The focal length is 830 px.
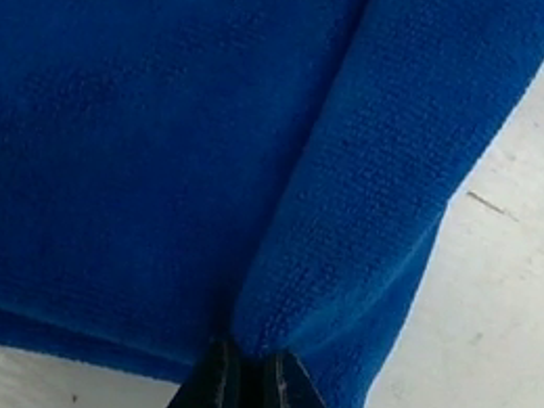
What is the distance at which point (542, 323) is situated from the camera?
0.182 meters

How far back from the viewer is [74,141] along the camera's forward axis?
15.3 centimetres

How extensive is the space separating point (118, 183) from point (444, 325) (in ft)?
0.249

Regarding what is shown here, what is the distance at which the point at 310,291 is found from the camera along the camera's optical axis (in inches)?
5.81

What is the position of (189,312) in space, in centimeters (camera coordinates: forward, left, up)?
(15.8, 1.6, -2.1)

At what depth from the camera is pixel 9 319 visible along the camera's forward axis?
6.08 inches

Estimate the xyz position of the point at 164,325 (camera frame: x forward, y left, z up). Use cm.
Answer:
(15.7, 2.1, -2.4)

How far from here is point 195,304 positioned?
15.8cm

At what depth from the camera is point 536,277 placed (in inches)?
7.09

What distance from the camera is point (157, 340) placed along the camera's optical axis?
15.8 cm

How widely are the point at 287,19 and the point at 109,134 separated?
3.9cm

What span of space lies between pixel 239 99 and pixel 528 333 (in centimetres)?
8.3

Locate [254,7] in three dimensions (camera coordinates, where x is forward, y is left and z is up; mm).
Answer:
(156, 3, 36)

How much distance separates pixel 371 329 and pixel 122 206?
0.054 metres

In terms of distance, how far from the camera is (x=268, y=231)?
153 millimetres

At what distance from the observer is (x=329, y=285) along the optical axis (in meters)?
0.148

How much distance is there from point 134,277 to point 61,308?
1.5 centimetres

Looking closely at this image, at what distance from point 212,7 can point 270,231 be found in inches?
1.68
